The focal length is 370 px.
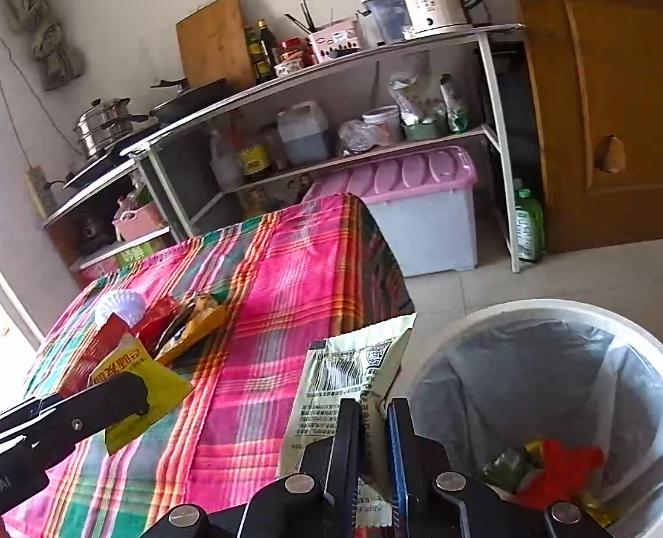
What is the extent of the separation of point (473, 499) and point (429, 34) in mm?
950

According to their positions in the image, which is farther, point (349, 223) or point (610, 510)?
point (349, 223)

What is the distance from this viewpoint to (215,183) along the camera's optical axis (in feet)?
4.534

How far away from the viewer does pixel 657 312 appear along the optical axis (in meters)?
0.715

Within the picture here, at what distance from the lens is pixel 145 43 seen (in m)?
1.262

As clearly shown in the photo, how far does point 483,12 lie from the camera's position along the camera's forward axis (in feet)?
3.262

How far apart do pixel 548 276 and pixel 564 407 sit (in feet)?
2.662

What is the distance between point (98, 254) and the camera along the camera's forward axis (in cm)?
134.1

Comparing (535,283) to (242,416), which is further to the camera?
(535,283)

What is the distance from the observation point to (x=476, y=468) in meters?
0.329

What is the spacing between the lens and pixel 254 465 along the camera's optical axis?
205 millimetres

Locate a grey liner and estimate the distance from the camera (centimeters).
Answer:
(631,395), 22.8 centimeters

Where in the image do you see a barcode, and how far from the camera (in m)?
[340,368], 0.143 m

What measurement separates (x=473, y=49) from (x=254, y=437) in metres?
1.340

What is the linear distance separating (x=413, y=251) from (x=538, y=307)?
0.845 metres

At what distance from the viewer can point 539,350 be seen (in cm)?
29.9

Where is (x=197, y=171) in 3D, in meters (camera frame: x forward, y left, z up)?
(1.290, 0.497, 0.368)

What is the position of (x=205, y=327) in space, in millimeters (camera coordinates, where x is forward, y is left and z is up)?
(334, 119, -52)

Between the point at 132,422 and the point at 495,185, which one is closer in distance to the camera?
the point at 132,422
